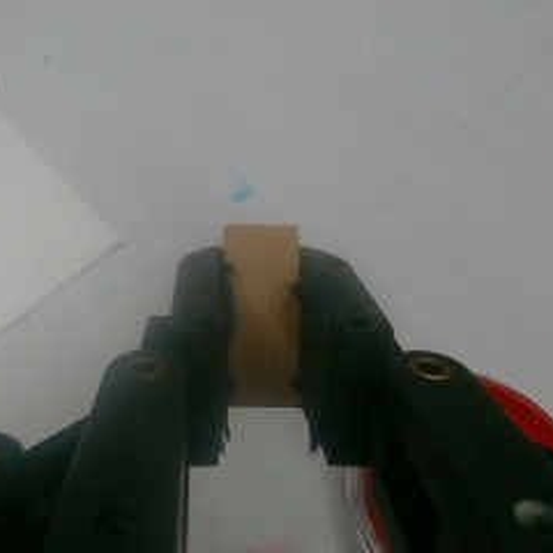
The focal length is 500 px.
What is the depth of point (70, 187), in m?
0.226
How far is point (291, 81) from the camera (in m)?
0.265
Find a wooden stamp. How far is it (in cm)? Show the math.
Position in the image: (261, 305)
Endpoints: (261, 226), (261, 406)
Size in the image = 406 - 226 = 180 px
Actual size ≈ 3.8 cm
Distance = focal length · actual size / size in the image = 500 · 3.8 / 180 = 10.6 cm
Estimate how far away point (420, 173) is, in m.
0.241
